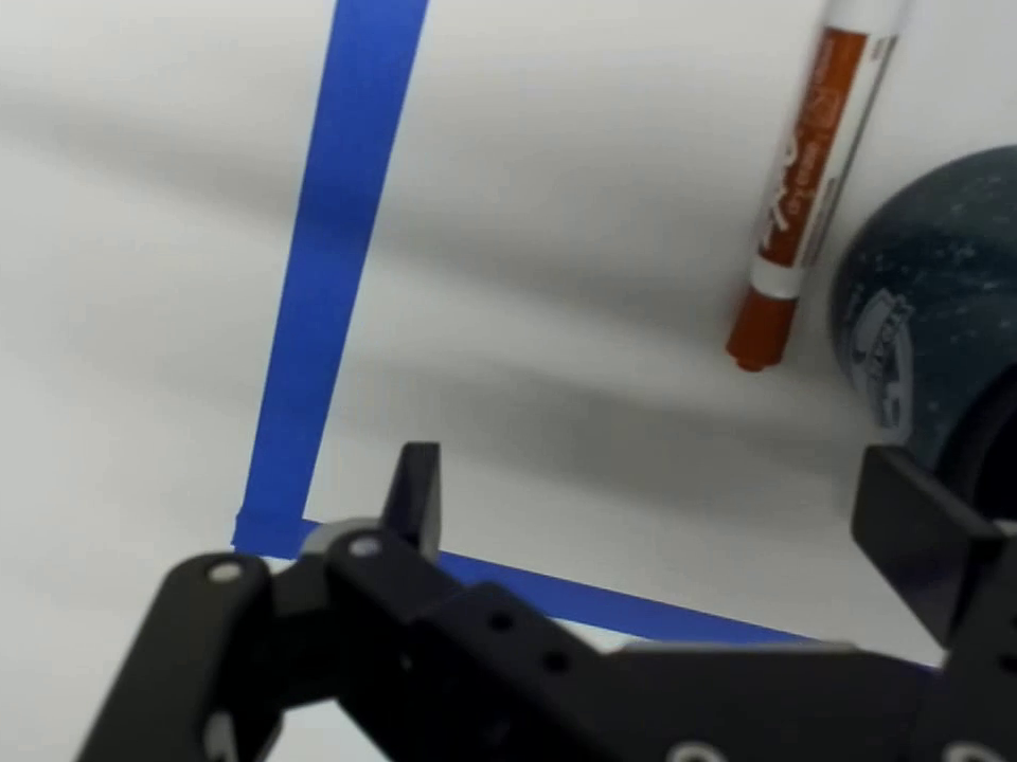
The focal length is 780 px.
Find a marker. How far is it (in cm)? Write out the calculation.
Pixel: (810, 180)
Edge pixels: (776, 167), (839, 190)
Span in the image = √((839 − 776)² + (190 − 167)²) = 67 px
Physical span ≈ 2.0 cm
Depth = focal length × physical span / span in the image = 780 × 2.0 / 67 = 23.3 cm
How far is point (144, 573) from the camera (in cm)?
32.3
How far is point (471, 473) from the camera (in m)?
0.292
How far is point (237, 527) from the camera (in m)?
0.308
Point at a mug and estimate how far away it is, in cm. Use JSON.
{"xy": [1002, 255], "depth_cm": 18.1}
